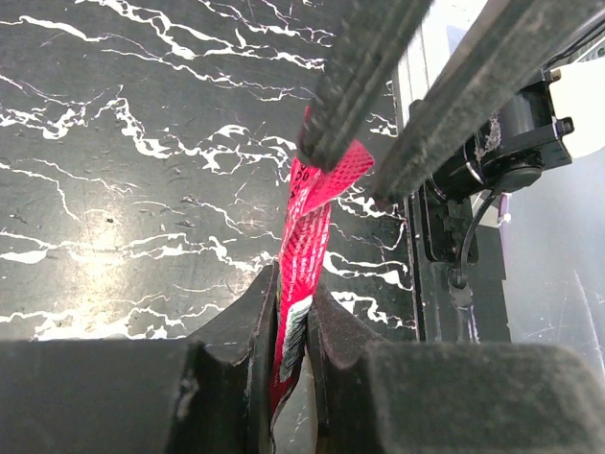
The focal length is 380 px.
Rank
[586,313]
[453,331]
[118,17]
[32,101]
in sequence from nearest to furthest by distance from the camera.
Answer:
[32,101] → [118,17] → [453,331] → [586,313]

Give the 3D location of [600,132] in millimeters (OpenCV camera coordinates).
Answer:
(233, -73, 294)

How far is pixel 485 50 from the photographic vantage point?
0.06 metres

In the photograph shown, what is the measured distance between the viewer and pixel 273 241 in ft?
1.12

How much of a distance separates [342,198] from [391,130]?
0.12 m

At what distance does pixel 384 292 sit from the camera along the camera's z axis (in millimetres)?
374

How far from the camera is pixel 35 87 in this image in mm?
294

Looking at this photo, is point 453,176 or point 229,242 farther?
point 453,176

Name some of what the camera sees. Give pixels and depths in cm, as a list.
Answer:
- red packet (308, 237): 9.9 cm

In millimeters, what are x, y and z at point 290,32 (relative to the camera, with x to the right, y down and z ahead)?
(-13, -217, 417)

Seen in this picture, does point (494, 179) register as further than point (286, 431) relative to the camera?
Yes

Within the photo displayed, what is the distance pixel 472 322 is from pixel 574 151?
197 millimetres

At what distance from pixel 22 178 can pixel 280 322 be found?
0.906 ft

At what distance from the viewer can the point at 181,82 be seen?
0.35 meters

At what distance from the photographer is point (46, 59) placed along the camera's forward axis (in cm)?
30.3

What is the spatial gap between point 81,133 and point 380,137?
29.8cm

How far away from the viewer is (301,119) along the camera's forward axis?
1.283 ft

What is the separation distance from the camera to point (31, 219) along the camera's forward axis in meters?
0.27
